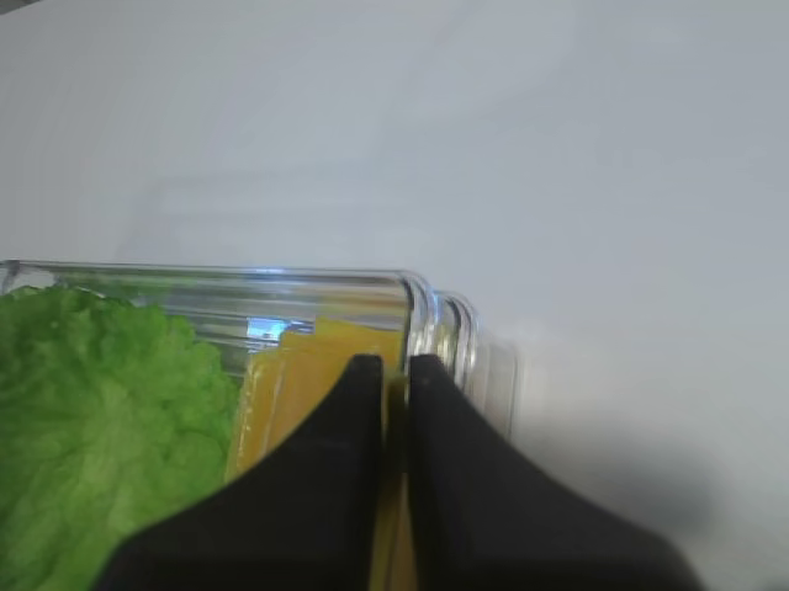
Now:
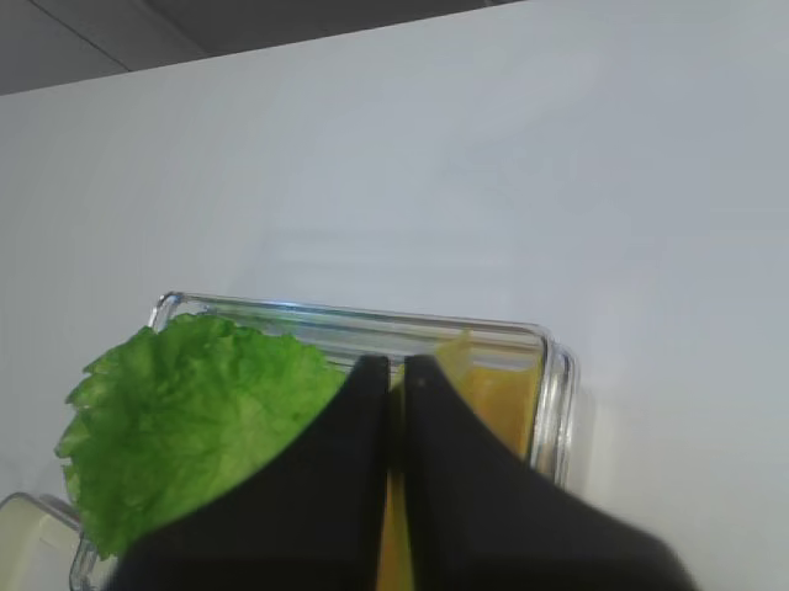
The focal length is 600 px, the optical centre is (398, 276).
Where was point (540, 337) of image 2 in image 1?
[403, 286]
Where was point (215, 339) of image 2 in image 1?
[67, 315]
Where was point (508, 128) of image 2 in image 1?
[413, 26]
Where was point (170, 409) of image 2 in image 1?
[13, 405]
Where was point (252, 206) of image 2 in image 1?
[139, 155]
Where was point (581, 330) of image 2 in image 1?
[501, 270]
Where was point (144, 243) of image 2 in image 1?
[34, 210]
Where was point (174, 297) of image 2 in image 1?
[7, 267]
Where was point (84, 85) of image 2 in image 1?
out of view
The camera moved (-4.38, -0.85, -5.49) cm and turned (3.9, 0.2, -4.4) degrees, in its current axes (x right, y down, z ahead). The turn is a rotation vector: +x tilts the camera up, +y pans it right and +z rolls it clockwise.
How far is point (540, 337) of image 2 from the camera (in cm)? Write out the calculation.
In image 1: (403, 286)
Lens distortion: small
With the camera's turn undone = (403, 286) rotated by (-3.9, -0.2, 4.4) degrees = (399, 327)
Parallax in x = 399 - 540 = -141 px
Pixels from centre = 399 - 398 = 1 px
Depth = (focal length * move right - pixels from centre * move ahead) / parallax = (600 * (-4.38) - 1 * (-5.49)) / (-141) = (-2628 - (-5.49)) / (-141) = -2622.51 / (-141) = 18.6 cm
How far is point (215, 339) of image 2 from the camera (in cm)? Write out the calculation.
In image 1: (67, 315)
Lens distortion: small
With the camera's turn undone = (67, 315) rotated by (-3.9, -0.2, 4.4) degrees = (59, 330)
Parallax in x = 59 - 215 = -156 px
Pixels from centre = 59 - 398 = -339 px
Depth = (focal length * move right - pixels from centre * move ahead) / parallax = (600 * (-4.38) - (-339) * (-5.49)) / (-156) = (-2628 - 1861.11) / (-156) = -4489.11 / (-156) = 28.8 cm
